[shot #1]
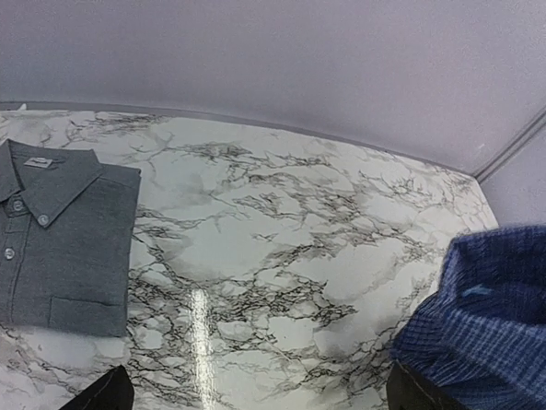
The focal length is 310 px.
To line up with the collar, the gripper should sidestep left.
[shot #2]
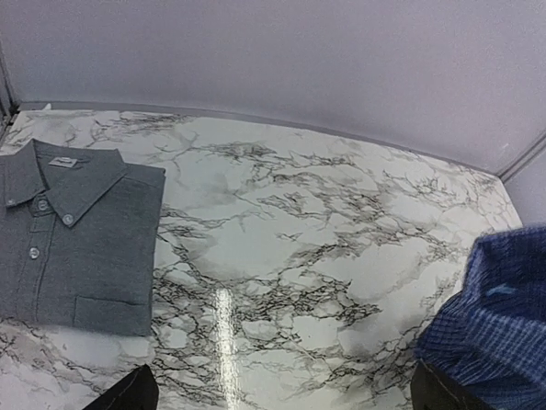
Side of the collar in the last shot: left.
